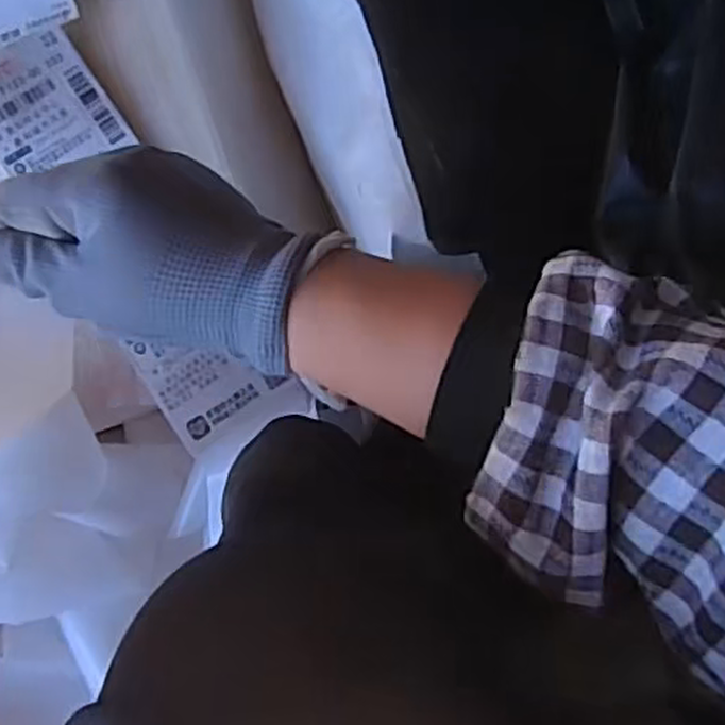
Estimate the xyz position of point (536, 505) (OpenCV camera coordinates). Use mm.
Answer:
(51, 41, 267)

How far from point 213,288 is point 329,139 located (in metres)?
0.235

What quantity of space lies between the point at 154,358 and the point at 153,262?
204 millimetres

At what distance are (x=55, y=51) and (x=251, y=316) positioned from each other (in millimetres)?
286

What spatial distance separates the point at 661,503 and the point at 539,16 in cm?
32.0

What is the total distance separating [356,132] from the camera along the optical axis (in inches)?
18.85

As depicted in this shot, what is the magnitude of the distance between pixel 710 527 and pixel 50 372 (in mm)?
356

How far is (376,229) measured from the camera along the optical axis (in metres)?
0.480

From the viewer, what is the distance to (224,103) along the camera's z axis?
490 millimetres

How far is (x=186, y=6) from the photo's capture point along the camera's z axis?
48.3cm

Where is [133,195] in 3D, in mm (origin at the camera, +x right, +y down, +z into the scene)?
(-81, -60, 281)

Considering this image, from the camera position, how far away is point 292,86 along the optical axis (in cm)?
51.3

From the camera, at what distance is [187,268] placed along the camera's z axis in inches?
11.32

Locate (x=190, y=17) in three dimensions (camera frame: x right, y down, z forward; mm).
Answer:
(-106, -213, 483)

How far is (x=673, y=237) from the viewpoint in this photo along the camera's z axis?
414 millimetres

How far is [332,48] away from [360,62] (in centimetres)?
2.5

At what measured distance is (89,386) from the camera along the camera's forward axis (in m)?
0.489

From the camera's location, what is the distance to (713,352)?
0.801 ft
